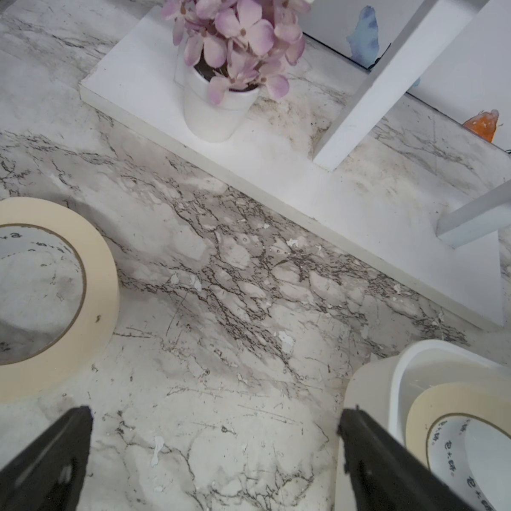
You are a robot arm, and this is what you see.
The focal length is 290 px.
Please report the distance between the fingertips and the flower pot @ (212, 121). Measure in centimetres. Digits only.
22.0
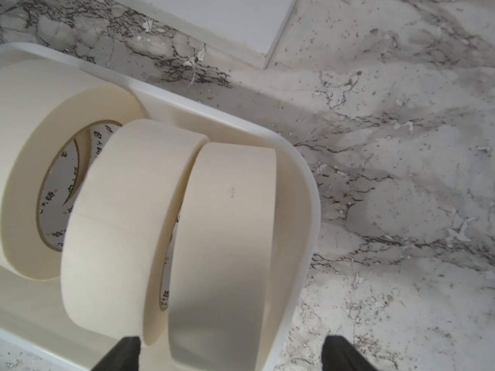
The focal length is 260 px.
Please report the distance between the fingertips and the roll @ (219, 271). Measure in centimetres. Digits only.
3.0
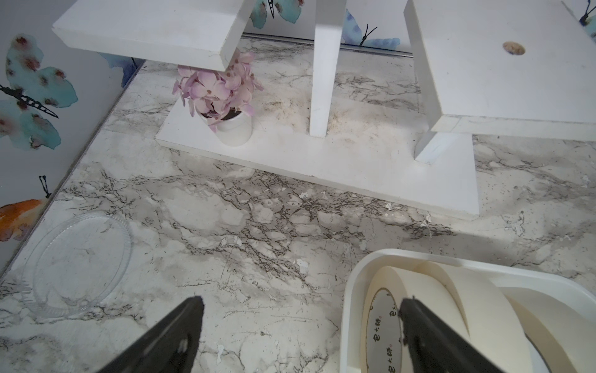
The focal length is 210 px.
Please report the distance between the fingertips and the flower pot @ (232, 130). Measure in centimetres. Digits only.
22.9
